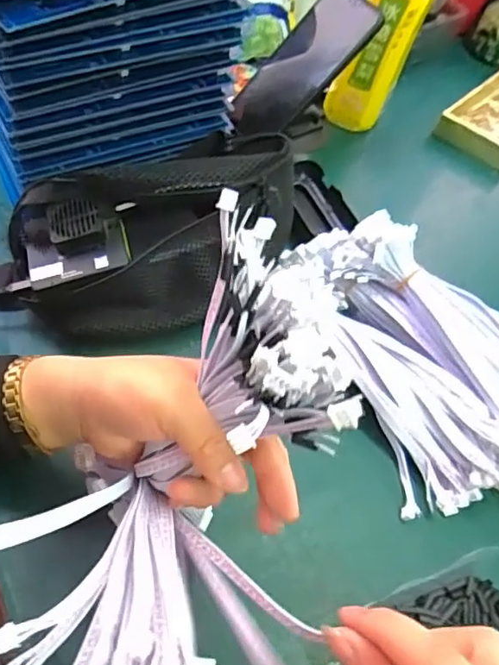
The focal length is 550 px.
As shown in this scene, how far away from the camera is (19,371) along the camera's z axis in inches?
11.96

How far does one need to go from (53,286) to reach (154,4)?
0.648ft

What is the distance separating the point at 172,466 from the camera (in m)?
0.282

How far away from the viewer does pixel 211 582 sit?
10.78 inches

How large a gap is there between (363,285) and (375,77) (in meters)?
0.285

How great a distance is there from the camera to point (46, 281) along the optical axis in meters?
0.399

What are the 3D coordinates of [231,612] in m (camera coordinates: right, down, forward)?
(-0.012, 0.140, 0.265)

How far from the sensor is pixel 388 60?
2.110 ft

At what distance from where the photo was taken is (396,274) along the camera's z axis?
0.480 meters

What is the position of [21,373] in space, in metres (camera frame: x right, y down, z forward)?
(-0.138, 0.026, 0.303)

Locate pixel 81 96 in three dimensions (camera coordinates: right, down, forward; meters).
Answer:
(-0.128, -0.168, 0.398)

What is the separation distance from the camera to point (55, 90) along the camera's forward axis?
38.0 cm

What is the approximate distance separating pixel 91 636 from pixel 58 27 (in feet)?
1.147

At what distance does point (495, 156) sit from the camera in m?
0.713

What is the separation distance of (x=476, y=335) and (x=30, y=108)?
0.364 metres

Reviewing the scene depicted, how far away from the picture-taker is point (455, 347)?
46.5 cm
